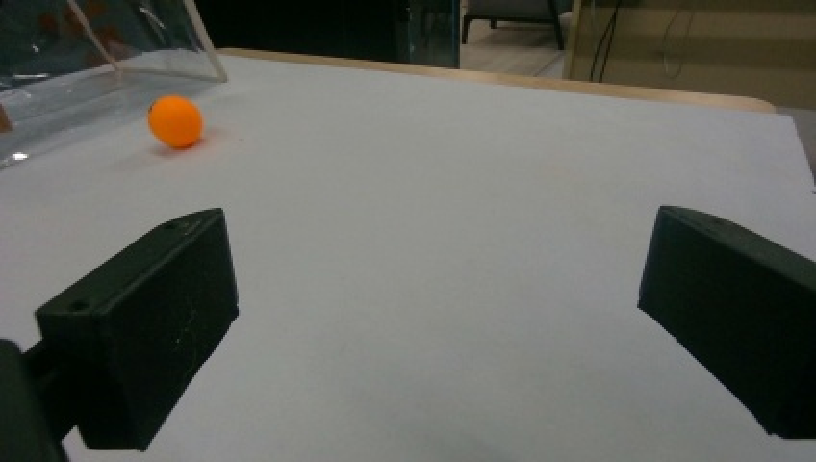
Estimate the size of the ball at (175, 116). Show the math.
Physical size: about 4.4 cm
Edges: (175, 95), (175, 149)
Apparent size = 149 - 95 = 54 px
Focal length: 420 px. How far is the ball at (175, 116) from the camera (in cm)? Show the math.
Distance from the camera = focal length * physical size / apparent size = 420 * 4.4 / 54 = 34.2 cm
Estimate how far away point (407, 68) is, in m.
0.555
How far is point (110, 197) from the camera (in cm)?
28.8
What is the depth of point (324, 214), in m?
0.253
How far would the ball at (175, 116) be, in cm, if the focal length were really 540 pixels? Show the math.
Distance from the camera = focal length * physical size / apparent size = 540 * 4.4 / 54 = 44.0 cm
